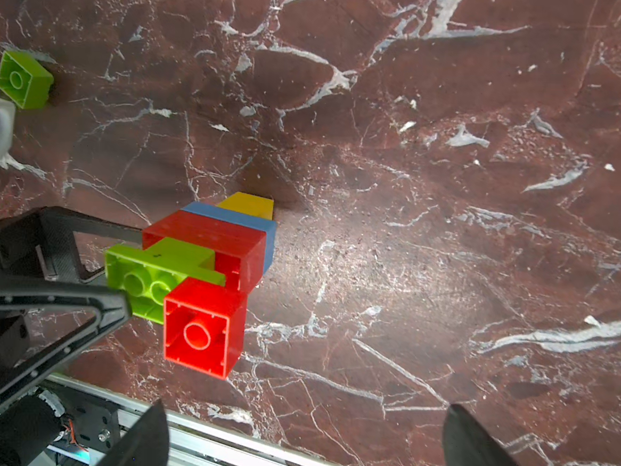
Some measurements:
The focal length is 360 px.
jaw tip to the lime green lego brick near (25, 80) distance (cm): 35.1
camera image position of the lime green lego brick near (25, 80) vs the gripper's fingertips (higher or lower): higher
